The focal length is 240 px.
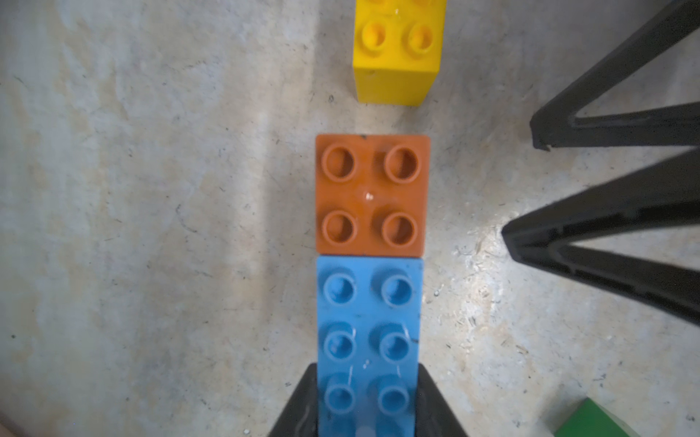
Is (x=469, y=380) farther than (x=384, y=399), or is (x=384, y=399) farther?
(x=469, y=380)

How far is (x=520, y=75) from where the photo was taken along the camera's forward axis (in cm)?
11.7

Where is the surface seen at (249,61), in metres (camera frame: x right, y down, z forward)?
(-0.052, -0.077, 0.120)

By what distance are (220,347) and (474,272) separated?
0.500ft

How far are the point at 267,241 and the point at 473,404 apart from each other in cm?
15.0

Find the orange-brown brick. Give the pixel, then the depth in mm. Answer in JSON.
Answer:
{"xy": [373, 195], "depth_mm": 63}

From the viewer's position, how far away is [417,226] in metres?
0.065

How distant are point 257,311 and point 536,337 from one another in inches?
6.24

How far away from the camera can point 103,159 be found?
13.0cm

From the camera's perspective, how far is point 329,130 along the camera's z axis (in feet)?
0.405

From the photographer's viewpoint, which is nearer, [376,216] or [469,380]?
[376,216]

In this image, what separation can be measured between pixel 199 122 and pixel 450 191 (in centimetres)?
13.3

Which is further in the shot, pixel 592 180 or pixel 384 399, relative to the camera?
pixel 592 180

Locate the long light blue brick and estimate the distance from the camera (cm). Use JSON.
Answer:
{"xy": [369, 325], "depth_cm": 6.8}

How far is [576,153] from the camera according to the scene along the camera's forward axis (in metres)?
0.121

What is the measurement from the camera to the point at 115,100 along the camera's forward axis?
0.410 ft

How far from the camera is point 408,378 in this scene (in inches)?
2.75

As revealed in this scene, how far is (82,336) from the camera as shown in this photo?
0.147 m

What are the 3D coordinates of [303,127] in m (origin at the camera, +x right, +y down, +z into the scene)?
(-0.027, -0.048, 0.124)
